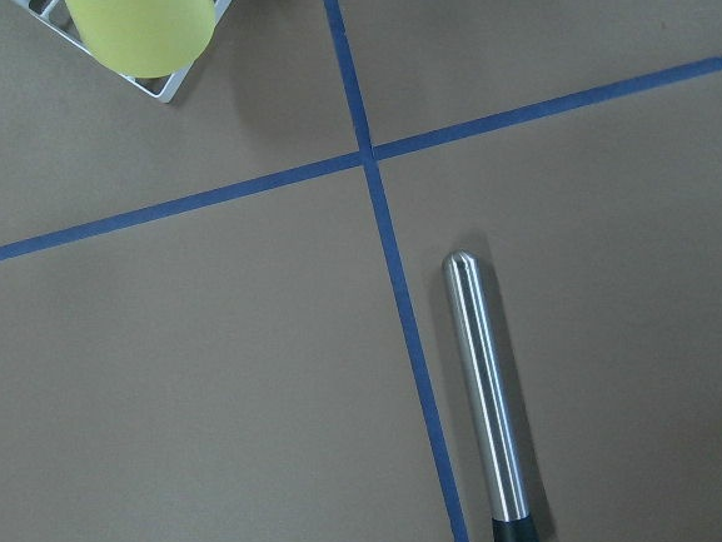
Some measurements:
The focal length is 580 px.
camera depth of the spot at [223, 532]	40.6 cm.
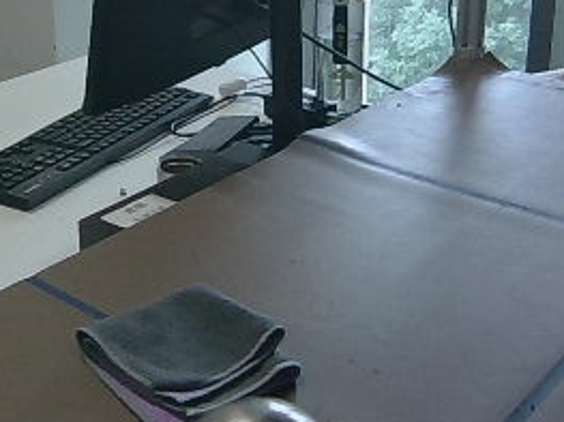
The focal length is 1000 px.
camera depth of the spot at [346, 189]	103.1 cm.
